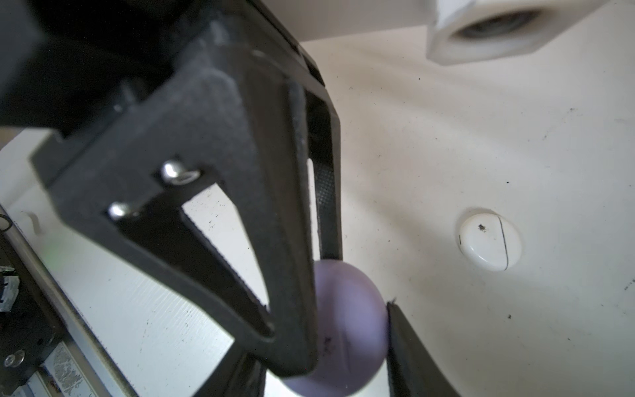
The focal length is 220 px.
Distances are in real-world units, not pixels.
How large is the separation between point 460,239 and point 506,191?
2.85 inches

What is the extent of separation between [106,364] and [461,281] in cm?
35.6

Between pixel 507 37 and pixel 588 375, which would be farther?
pixel 588 375

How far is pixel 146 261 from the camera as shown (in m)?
0.061

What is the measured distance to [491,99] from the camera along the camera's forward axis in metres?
0.275

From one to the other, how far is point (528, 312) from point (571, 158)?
16.3 cm

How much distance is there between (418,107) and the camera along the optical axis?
0.932ft

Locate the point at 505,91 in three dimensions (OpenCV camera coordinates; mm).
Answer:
(224, -118, 277)

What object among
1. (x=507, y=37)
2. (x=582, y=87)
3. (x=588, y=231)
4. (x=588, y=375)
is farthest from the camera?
(x=582, y=87)

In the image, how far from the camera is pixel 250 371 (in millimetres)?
76

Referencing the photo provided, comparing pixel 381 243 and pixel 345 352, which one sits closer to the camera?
pixel 345 352

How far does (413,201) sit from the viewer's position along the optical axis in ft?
0.793

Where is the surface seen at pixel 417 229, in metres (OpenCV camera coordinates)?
(0.095, 0.036, 0.231)

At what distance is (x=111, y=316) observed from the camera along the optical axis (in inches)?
9.37

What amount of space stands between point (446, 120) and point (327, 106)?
0.236m

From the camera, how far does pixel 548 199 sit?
22.5cm

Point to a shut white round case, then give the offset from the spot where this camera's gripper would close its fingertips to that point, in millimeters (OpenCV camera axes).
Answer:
(490, 240), offset (148, -10, 105)

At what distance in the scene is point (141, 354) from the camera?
22.1cm
